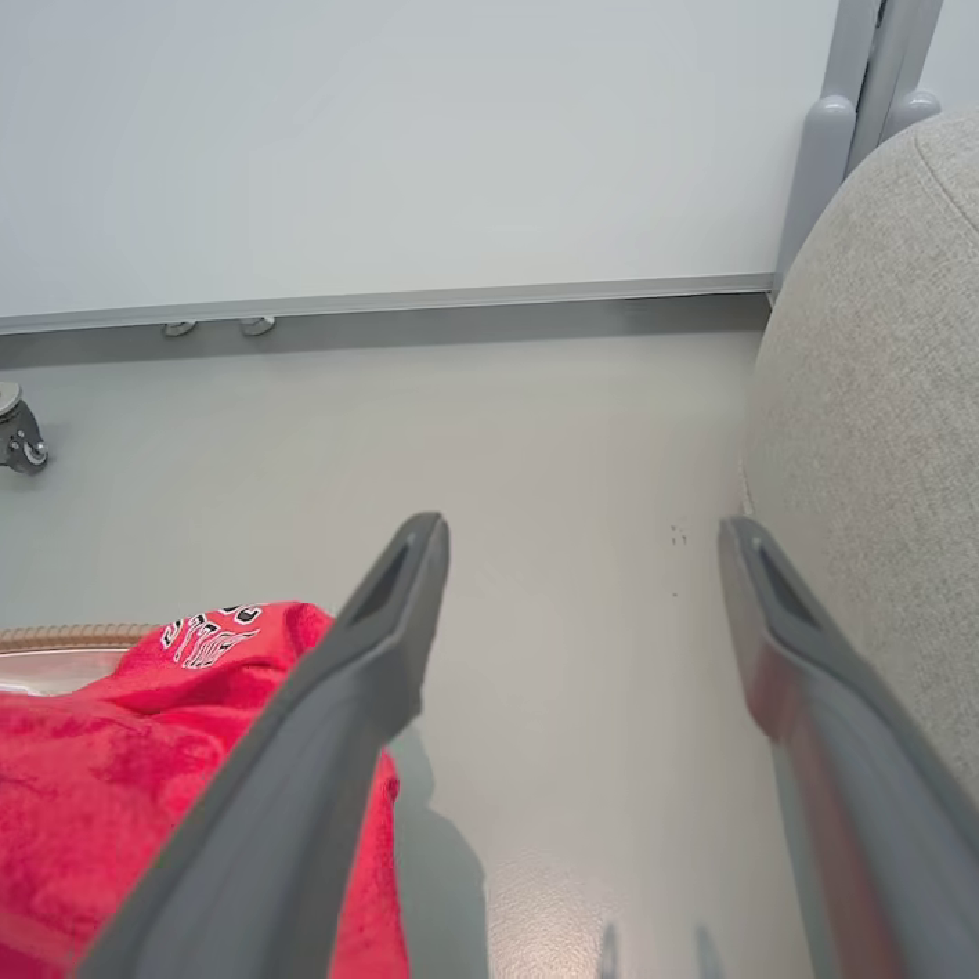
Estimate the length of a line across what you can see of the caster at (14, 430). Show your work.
True size: about 6.5 cm
Endpoints: (11, 467), (18, 401)
Size in pixels = sqrt((18 - 11)^2 + (467 - 401)^2) = 66 px
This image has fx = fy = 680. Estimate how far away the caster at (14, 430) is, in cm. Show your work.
Depth = focal length * true size / size in pixels = 680 * 6.5 / 66 = 67.0 cm
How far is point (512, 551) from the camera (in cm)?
57.9
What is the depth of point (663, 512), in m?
0.59
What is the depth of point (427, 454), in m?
0.66
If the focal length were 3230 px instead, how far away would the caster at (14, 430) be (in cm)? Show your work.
Depth = focal length * true size / size in pixels = 3230 * 6.5 / 66 = 318.1 cm
